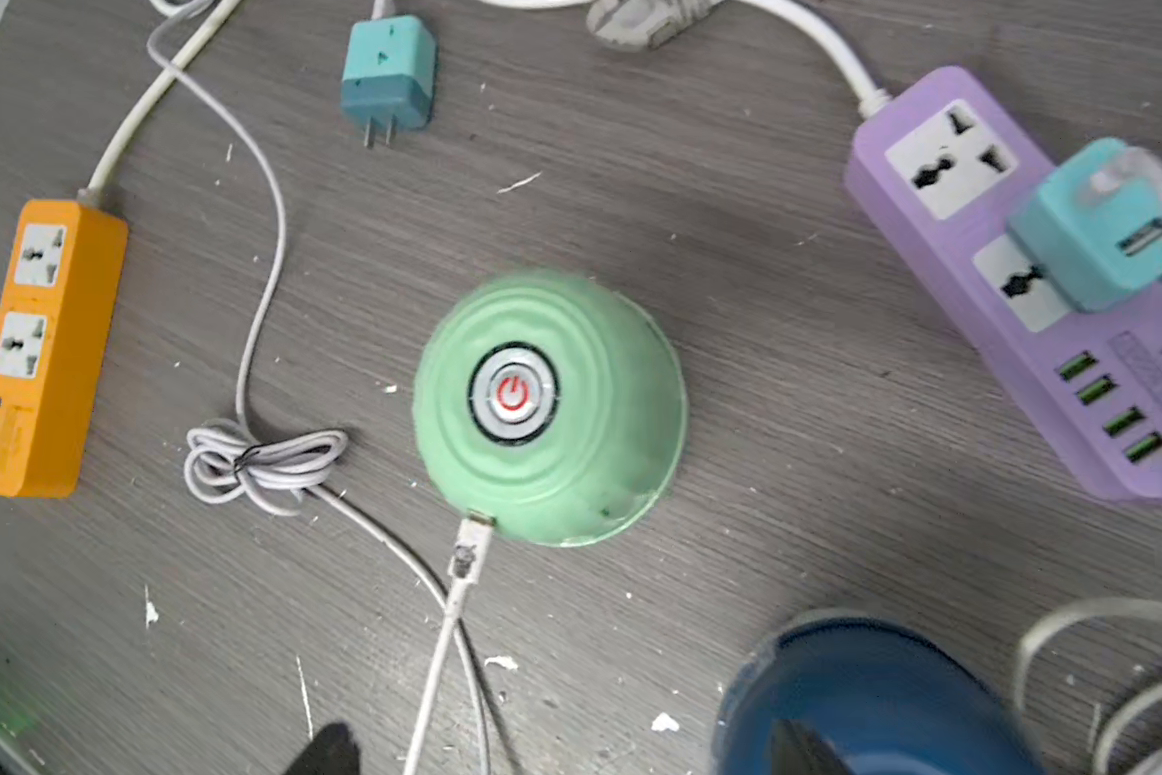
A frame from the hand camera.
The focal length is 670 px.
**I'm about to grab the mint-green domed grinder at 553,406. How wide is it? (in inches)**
3.4

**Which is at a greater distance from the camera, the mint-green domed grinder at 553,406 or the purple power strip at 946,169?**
purple power strip

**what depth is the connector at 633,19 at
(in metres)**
0.308

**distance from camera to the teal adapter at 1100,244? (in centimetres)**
19.3

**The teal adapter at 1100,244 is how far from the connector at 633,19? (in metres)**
0.206

